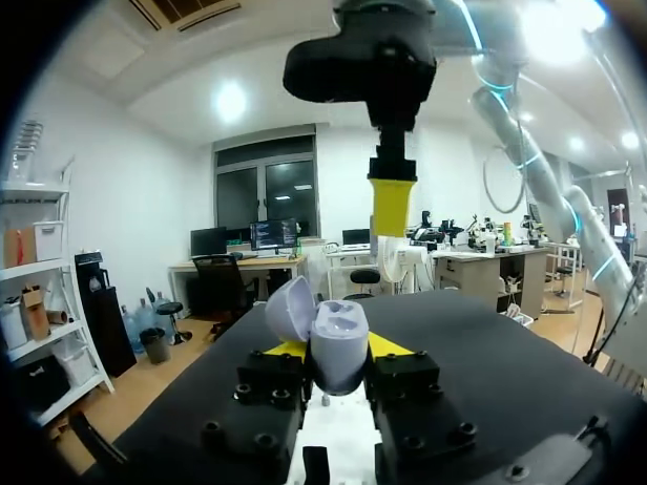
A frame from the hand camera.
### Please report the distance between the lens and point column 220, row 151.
3.140 m

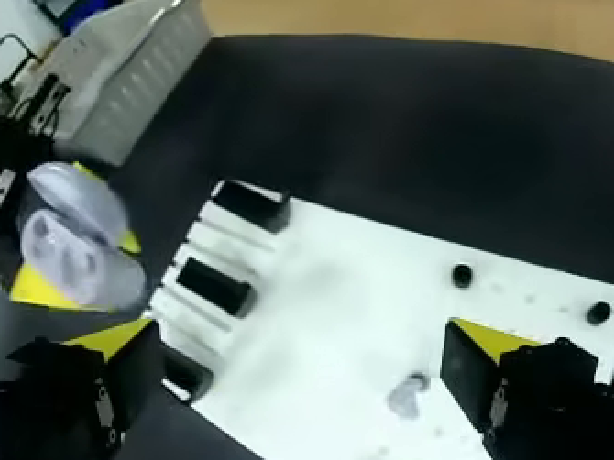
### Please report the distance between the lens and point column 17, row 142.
0.160 m

